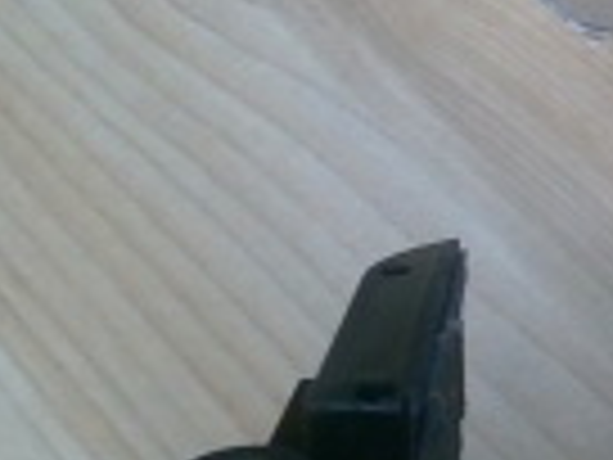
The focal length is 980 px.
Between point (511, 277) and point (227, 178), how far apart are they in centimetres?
5.4

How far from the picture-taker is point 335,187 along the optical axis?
0.599 ft

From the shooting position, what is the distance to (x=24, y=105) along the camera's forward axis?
194 millimetres

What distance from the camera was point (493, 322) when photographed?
0.168 m

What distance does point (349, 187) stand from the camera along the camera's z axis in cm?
18.3

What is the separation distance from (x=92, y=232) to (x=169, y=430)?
0.128 ft

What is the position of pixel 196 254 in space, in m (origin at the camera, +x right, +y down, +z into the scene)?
(-0.018, 0.005, 0.178)

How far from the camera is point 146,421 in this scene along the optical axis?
163 millimetres

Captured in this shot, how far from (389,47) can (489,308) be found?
0.195 ft

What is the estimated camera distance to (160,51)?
19.9cm

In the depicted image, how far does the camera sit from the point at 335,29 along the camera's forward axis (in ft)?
0.658

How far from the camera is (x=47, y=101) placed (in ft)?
0.637

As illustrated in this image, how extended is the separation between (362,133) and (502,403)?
0.193 ft

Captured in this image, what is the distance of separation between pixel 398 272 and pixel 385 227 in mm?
77

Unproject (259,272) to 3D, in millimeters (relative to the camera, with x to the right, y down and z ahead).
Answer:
(-7, 8, 175)

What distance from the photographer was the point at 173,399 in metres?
0.165

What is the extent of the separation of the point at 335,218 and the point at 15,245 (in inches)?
2.12

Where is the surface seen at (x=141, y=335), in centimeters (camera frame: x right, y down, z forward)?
(-2.6, 1.8, 17.1)
